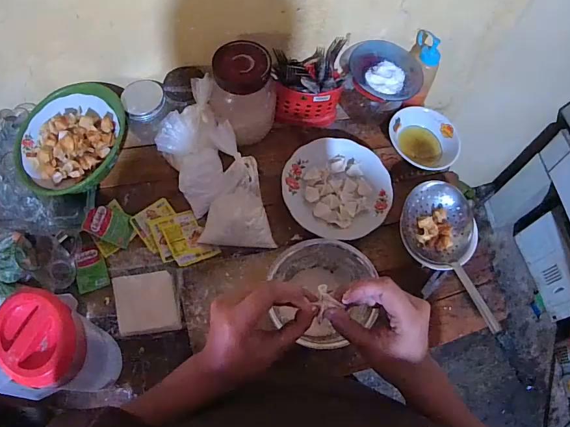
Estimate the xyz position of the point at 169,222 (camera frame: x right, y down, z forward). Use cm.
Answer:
(-21.0, 2.1, 71.7)

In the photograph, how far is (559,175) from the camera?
1.234m

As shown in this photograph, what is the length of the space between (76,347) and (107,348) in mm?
157

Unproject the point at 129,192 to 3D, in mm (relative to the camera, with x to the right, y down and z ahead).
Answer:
(-304, -34, 749)

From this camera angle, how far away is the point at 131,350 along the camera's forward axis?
0.632 m

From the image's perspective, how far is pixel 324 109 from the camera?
80.9 cm

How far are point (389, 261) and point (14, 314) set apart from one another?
24.82 inches

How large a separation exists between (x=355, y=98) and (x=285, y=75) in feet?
0.538

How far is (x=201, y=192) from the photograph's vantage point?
2.336 feet

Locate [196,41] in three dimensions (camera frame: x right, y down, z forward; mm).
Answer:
(-164, -310, 674)

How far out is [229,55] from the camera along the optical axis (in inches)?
25.54

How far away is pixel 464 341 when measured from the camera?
1494mm

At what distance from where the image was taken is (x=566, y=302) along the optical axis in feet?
4.657

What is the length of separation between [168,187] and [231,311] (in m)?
0.498

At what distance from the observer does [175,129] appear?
67.6 cm

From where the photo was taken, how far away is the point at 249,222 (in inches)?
26.91

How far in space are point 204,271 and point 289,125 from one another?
0.377 meters

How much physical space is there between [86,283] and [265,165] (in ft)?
1.355
